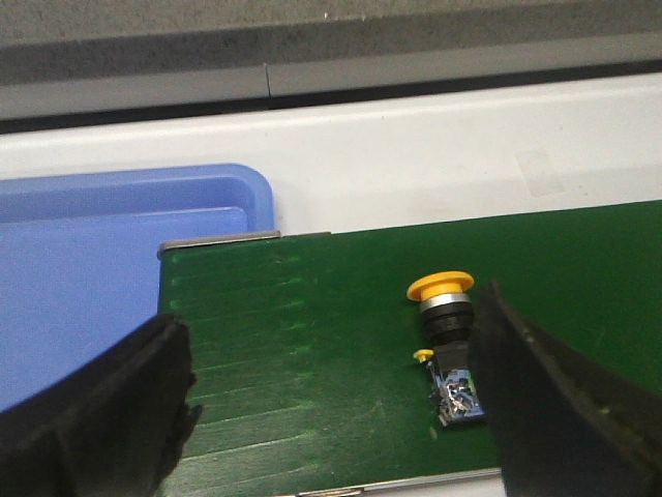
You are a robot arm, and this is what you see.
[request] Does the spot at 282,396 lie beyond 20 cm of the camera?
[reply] Yes.
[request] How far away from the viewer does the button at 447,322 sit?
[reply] Somewhere near 28.0 cm.
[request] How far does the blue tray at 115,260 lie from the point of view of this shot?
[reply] I'd estimate 39.2 cm.
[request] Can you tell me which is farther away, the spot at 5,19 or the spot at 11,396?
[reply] I'd go with the spot at 5,19.
